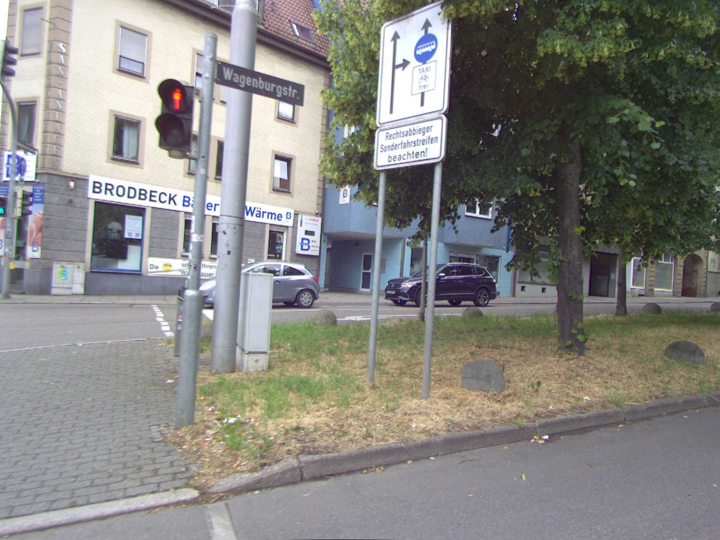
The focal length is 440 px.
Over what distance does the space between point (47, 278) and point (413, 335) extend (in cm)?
1415

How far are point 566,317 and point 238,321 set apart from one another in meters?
4.53

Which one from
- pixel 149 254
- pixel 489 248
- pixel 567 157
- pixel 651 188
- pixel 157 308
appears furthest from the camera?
pixel 489 248

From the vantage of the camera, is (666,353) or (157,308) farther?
(157,308)

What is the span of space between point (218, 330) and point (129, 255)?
44.5 ft

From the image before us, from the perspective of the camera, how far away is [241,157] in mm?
5598

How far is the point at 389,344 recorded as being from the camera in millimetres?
6853

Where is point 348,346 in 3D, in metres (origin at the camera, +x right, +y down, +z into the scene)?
(-0.19, 1.15, 6.89)

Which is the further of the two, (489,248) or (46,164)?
(489,248)

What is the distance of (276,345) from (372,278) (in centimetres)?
1604

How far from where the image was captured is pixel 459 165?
5.78 meters

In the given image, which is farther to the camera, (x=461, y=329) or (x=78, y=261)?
(x=78, y=261)

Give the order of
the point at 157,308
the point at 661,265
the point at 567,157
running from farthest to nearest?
1. the point at 661,265
2. the point at 157,308
3. the point at 567,157

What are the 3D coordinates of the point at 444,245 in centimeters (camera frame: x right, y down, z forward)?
(432, -118, 2284)

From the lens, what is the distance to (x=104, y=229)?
20.4 meters

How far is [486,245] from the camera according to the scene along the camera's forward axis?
24102 millimetres

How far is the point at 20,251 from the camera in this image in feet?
54.7

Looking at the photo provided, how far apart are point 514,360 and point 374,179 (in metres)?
3.06

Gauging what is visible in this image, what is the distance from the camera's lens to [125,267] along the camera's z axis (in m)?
16.8

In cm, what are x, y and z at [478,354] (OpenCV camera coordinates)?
(172, 118, 650)

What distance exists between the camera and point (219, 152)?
562 cm

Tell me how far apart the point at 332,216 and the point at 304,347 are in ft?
49.0

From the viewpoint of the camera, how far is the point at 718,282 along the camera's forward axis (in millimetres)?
34664
